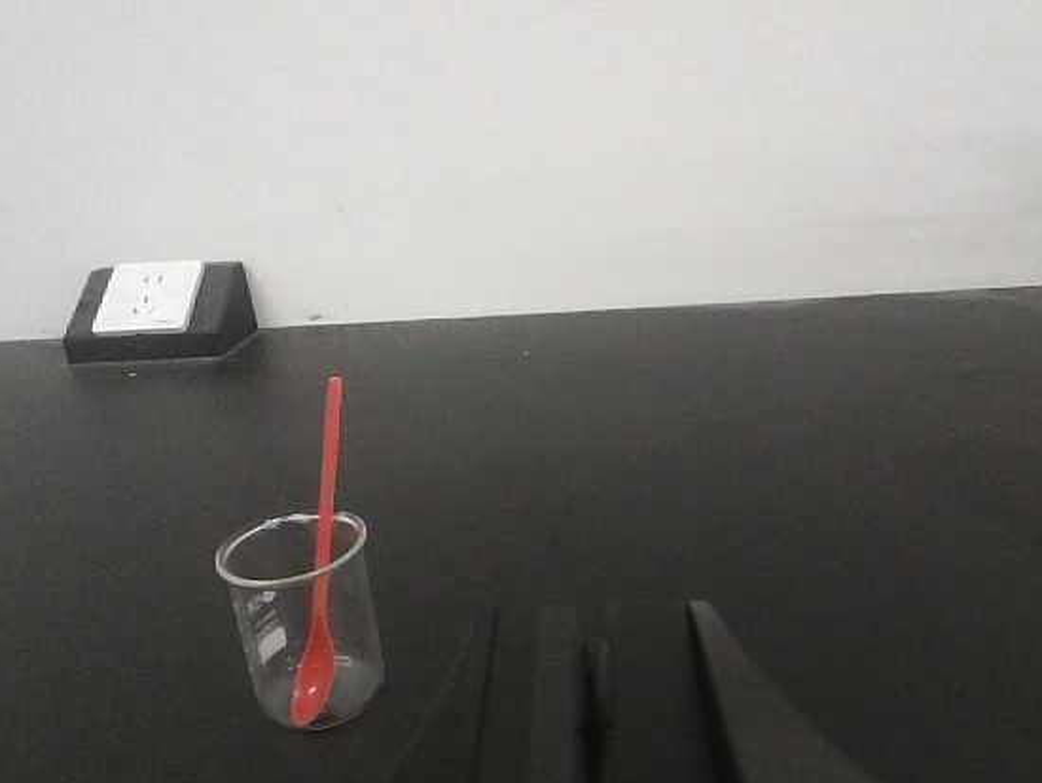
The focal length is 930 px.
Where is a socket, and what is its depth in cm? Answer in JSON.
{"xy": [160, 311], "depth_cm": 85.4}
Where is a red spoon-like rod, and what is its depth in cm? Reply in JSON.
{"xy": [324, 541], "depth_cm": 39.0}
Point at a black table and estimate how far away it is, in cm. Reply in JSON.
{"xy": [836, 493], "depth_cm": 53.4}
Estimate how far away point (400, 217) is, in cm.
88.9
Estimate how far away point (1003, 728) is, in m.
0.35
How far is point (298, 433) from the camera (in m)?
0.66
